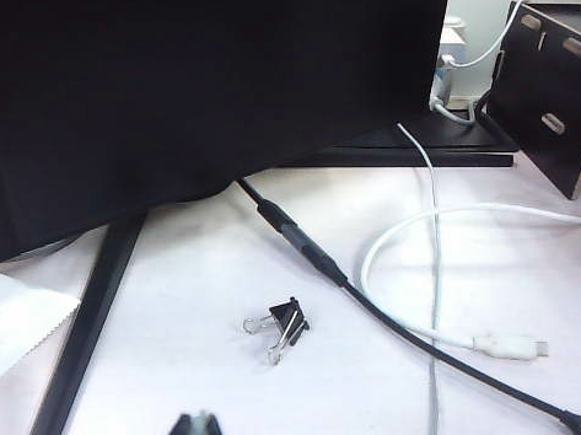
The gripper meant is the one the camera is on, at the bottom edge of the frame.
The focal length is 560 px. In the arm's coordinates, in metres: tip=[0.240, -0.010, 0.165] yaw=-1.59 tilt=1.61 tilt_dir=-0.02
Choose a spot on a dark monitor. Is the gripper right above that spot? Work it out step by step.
Dark monitor: pixel (183, 49)
Going straight down, the gripper lands: below the image
Gap right in the image ≈ -0.034 m
Gap up in the image ≈ 0.254 m
Image right, in the arm's axes = (cos(yaw), sin(yaw)) = (cos(-1.59), sin(-1.59)) = (-0.019, -1.000)
Image up, in the arm's axes = (-sin(yaw), cos(yaw)) = (1.000, -0.019)
Move = gap right * image right + gap up * image up = -0.034 * (-0.019, -1.000) + 0.254 * (1.000, -0.019) = (0.255, 0.029) m
Goal = tip + move = (0.240, -0.010) + (0.255, 0.029) = (0.495, 0.019) m
Distance to move = sqrt(0.255^2 + 0.029^2) = 0.257 m
Lined up (within 0.02 m)? 0.257 >= 0.02, so no
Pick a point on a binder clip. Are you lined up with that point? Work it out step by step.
Binder clip: pixel (289, 321)
Going straight down, the gripper lands: below the image
Gap right in the image ≈ 0.029 m
Gap up in the image ≈ 0.180 m
Image right, in the arm's axes = (cos(yaw), sin(yaw)) = (cos(-1.59), sin(-1.59)) = (-0.019, -1.000)
Image up, in the arm's axes = (-sin(yaw), cos(yaw)) = (1.000, -0.019)
Move = gap right * image right + gap up * image up = 0.029 * (-0.019, -1.000) + 0.180 * (1.000, -0.019) = (0.179, -0.032) m
Goal = tip + move = (0.240, -0.010) + (0.179, -0.032) = (0.419, -0.042) m
Distance to move = sqrt(0.179^2 + (-0.032)^2) = 0.182 m
Lined up (within 0.02 m)? 0.182 >= 0.02, so no
